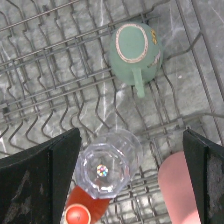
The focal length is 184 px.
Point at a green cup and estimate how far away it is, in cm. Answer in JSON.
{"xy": [135, 46], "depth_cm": 23.3}
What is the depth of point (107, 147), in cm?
21.5
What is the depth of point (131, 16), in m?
0.297
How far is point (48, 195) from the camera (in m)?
0.092
